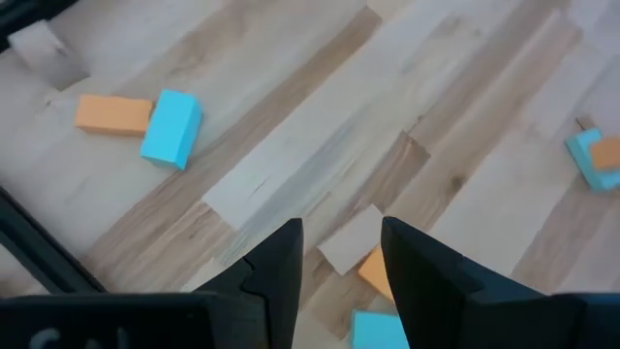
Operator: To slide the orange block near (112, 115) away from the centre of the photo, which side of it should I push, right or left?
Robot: Right
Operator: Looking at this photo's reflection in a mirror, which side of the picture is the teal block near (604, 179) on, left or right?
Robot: Left
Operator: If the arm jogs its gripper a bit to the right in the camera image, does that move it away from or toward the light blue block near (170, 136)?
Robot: Away from
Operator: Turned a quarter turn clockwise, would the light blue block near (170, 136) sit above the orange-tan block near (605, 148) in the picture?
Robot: Yes
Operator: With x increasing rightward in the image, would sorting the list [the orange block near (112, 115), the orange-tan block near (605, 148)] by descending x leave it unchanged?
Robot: No
